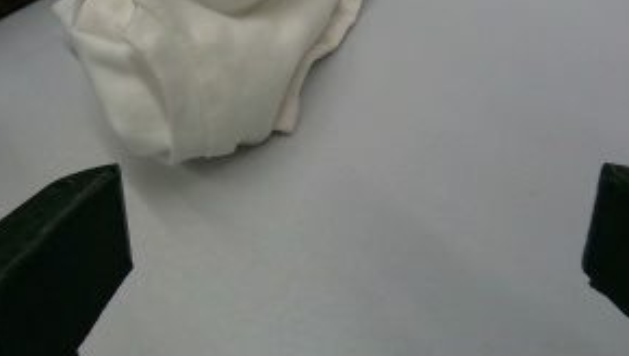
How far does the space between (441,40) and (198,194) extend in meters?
0.169

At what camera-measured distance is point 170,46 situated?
0.209 metres

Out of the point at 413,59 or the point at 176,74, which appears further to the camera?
the point at 413,59

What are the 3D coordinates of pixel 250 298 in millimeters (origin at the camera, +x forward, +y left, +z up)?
(206, 27, -51)

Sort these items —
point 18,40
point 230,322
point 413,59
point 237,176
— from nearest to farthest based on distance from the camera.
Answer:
1. point 230,322
2. point 237,176
3. point 413,59
4. point 18,40

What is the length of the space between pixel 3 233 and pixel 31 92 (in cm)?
29.3

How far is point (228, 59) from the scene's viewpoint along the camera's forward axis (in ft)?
0.729

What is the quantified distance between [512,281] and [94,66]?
208mm

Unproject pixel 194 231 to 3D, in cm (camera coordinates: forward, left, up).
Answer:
(23.0, 5.8, -2.5)

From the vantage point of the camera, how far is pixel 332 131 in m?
0.253

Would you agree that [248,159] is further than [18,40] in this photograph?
No

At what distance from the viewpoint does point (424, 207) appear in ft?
0.716

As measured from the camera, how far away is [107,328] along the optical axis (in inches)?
8.15

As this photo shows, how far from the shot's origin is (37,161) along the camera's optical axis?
10.77 inches

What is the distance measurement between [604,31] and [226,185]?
23.0cm

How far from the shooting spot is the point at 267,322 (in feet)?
0.651

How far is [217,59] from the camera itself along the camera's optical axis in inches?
8.63

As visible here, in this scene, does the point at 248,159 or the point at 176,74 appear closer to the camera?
the point at 176,74

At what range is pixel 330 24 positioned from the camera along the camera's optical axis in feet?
0.981

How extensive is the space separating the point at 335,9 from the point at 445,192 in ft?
0.495

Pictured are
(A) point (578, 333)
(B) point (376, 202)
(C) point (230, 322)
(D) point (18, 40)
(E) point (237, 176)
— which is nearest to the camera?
(A) point (578, 333)

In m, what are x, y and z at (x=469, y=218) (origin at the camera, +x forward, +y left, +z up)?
(0.212, -0.069, -0.018)

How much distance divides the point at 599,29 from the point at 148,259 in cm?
27.6
